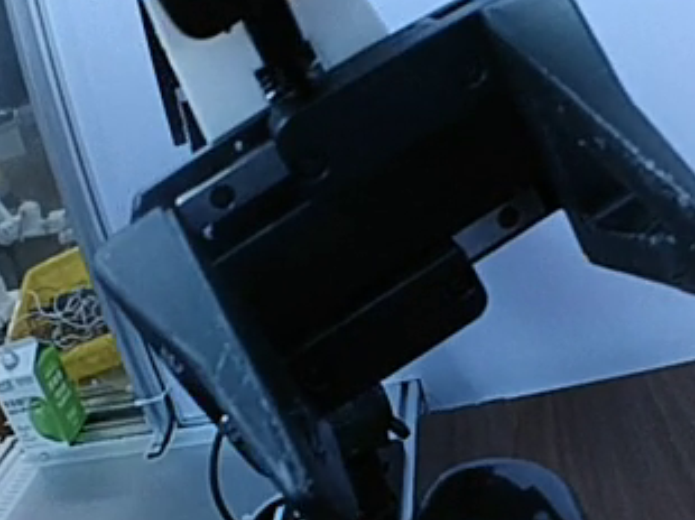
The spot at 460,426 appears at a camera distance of 71.0 cm.
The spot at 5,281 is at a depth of 129.3 cm.
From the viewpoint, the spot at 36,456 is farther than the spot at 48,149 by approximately 12.5 cm.
